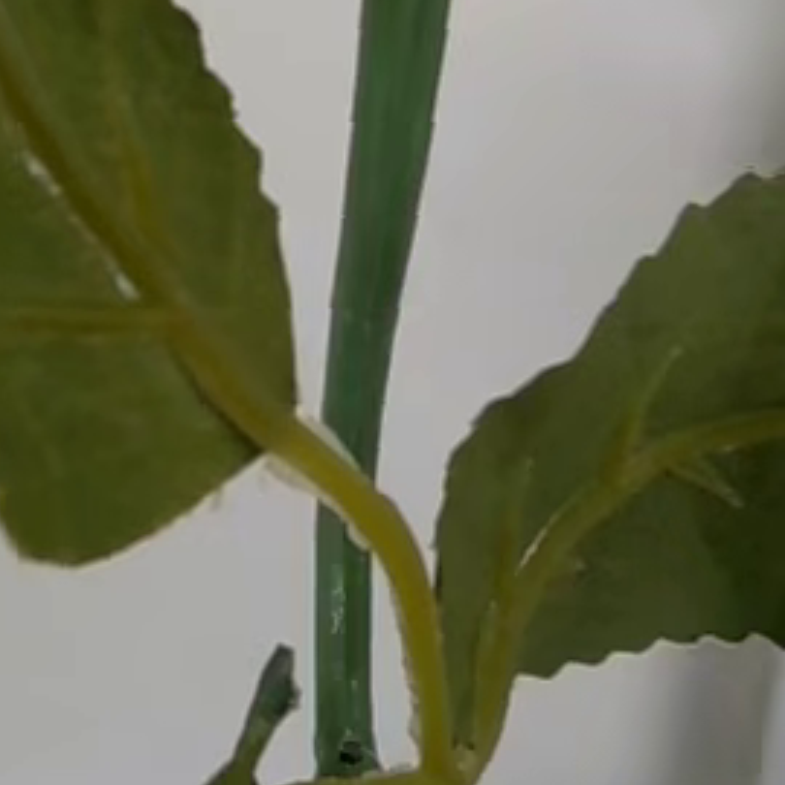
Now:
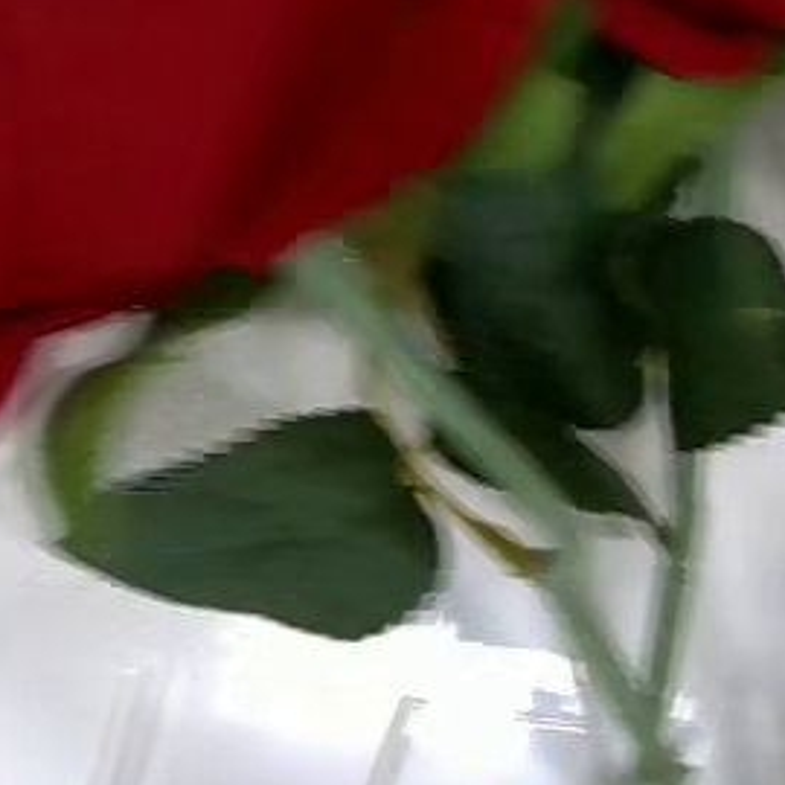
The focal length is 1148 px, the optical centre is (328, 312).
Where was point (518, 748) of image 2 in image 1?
out of view
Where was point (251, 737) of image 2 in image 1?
out of view
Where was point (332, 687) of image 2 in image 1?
out of view
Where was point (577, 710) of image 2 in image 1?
out of view
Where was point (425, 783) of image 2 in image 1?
out of view
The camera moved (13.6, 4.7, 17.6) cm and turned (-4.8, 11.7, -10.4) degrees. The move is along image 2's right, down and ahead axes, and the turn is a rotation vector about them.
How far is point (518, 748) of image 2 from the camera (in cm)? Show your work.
Same point in image 1: out of view, so can't triangulate
Depth by eye ≈ 22.0 cm
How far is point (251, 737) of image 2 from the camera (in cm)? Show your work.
Same point in image 1: out of view, so can't triangulate
Depth by eye ≈ 20.7 cm
